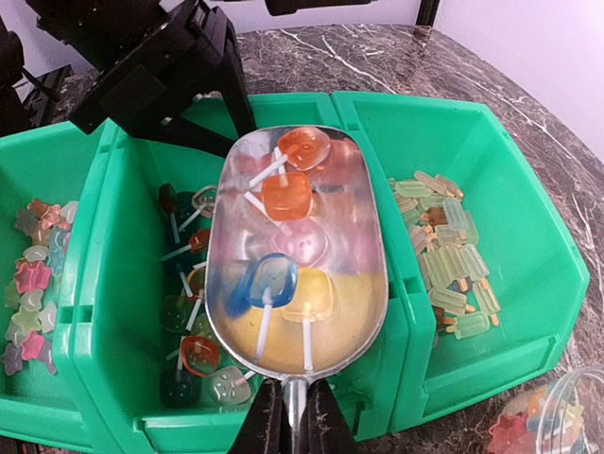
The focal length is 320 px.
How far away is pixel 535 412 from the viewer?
0.131 metres

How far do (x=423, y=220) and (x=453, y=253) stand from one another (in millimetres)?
32

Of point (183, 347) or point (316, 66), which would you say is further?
point (316, 66)

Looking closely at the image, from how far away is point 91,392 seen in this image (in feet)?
0.300

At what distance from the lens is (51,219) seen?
0.619ft

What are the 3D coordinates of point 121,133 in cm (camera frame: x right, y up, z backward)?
(-9.5, 4.9, -14.8)

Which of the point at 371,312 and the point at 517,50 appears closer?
the point at 371,312

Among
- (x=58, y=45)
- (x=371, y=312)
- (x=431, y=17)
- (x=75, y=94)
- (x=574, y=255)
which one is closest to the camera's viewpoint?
(x=371, y=312)

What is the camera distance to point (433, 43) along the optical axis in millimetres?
500

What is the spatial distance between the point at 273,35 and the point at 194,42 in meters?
0.422

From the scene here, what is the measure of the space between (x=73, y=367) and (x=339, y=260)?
0.102 meters

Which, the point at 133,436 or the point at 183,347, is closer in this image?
the point at 133,436

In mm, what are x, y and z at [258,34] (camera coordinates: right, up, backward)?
(-67, 305, -449)

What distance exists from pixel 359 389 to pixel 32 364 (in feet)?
0.644

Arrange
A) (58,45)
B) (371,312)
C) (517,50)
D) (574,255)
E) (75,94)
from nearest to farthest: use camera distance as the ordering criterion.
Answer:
(371,312) → (574,255) → (75,94) → (58,45) → (517,50)

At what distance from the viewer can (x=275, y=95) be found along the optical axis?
0.567 ft

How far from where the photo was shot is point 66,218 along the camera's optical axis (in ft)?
0.628

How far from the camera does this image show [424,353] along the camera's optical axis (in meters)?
0.112

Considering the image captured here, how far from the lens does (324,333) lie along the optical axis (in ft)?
0.297

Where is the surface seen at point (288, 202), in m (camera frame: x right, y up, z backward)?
(-0.005, 0.008, -0.114)

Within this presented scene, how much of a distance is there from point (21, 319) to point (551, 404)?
32.8 cm

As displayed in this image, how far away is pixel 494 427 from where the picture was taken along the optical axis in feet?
0.480

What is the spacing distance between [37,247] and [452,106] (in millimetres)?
305
